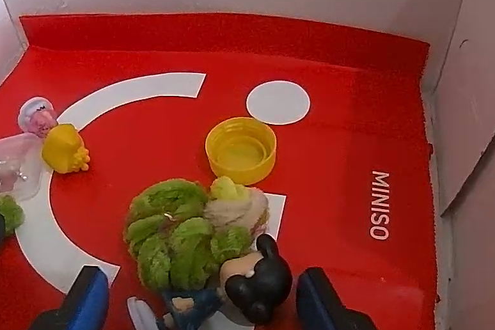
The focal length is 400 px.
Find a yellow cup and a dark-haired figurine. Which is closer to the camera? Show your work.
Yellow cup: pixel (240, 146), depth ≈ 17.0 cm
Dark-haired figurine: pixel (254, 281), depth ≈ 11.4 cm
Comparison: 11.4 < 17.0
Closer: dark-haired figurine
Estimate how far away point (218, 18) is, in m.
0.206
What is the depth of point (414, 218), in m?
0.143
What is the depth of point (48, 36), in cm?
24.3
